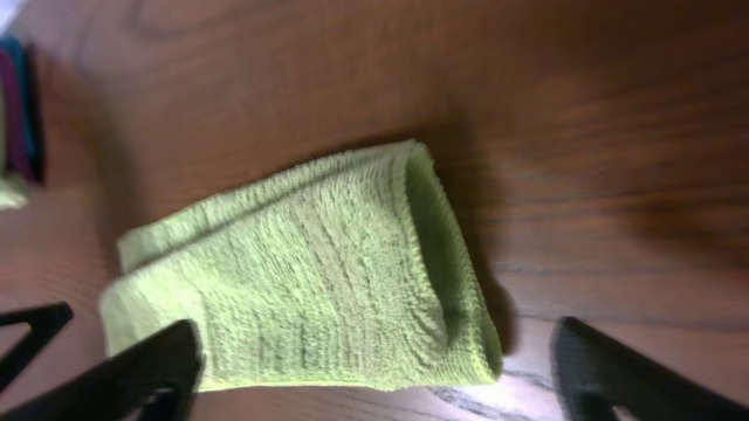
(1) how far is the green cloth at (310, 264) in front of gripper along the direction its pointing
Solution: 75 millimeters
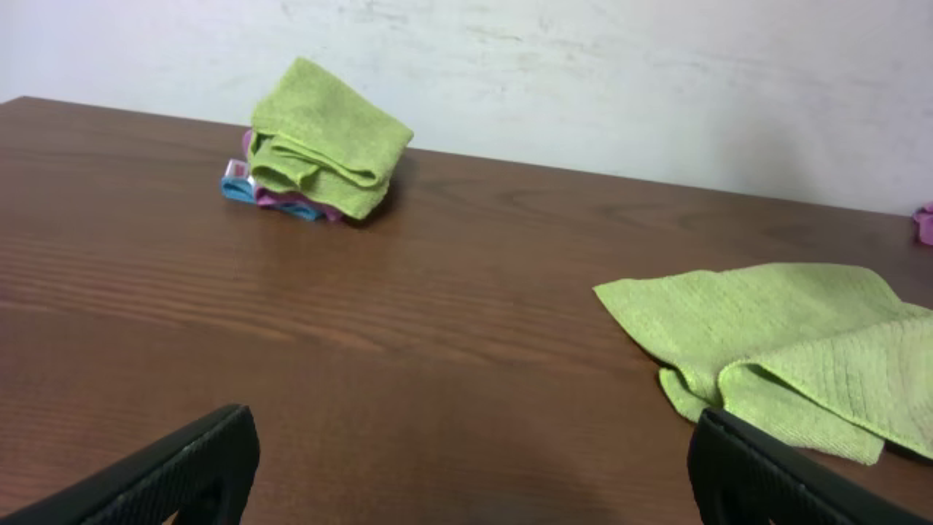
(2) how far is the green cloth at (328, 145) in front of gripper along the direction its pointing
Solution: 338 millimeters
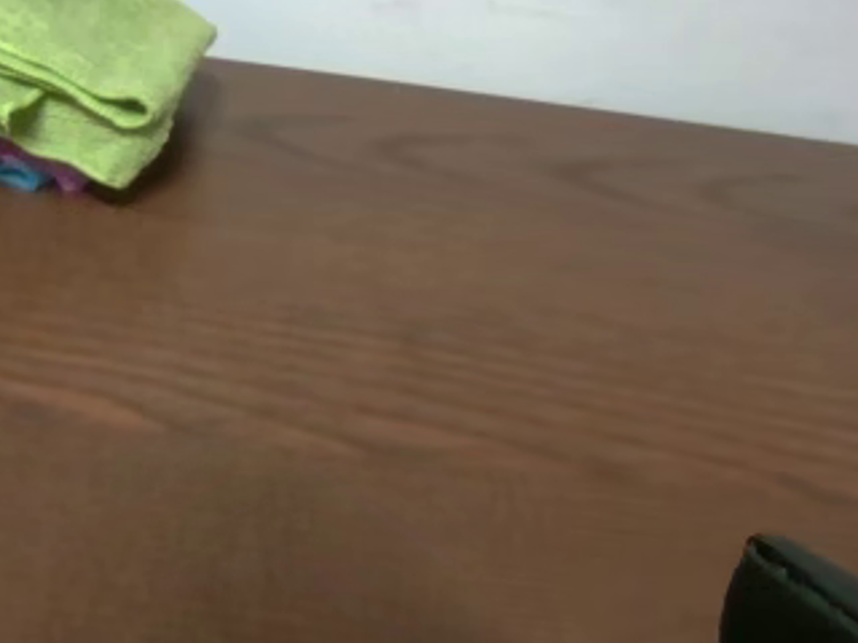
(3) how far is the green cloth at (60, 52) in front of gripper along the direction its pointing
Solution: 338 millimeters
